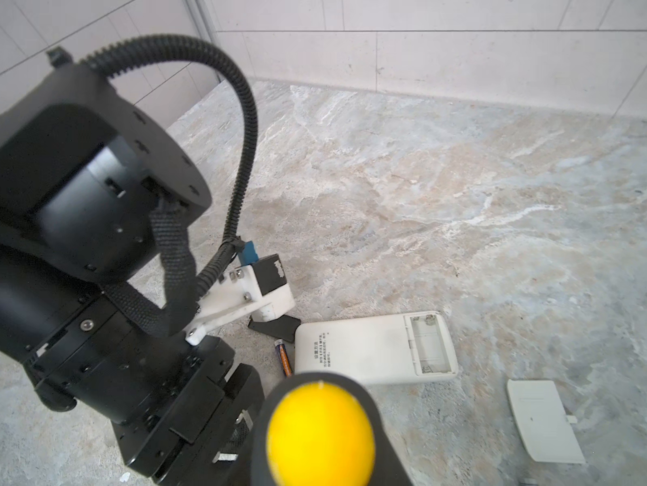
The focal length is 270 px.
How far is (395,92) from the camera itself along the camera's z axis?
0.516 meters

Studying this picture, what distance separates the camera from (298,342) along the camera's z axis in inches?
9.69

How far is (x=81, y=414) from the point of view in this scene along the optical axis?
25.2 cm

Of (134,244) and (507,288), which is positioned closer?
(134,244)

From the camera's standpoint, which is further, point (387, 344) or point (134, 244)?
point (387, 344)

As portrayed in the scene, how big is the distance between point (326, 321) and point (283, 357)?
0.050 metres

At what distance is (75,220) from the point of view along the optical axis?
0.104 meters

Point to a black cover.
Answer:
(274,327)

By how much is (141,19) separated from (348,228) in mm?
582

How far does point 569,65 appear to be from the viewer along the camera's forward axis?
0.382 metres

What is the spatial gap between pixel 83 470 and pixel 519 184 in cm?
51.9

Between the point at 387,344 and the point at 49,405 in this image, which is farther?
the point at 387,344

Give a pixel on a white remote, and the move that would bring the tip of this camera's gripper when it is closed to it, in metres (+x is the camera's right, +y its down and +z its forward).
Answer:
[377,347], offset (0.051, 0.027, 0.140)

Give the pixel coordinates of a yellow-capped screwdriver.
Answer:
(320,434)

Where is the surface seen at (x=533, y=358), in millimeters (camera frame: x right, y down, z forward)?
(170, 88, 224)

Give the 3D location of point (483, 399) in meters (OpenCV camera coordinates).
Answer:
(0.125, 0.115, 0.213)

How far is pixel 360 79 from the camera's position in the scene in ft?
1.756

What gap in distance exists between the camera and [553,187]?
12.51 inches

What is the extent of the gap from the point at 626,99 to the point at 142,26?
2.568 ft

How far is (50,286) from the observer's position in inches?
4.61
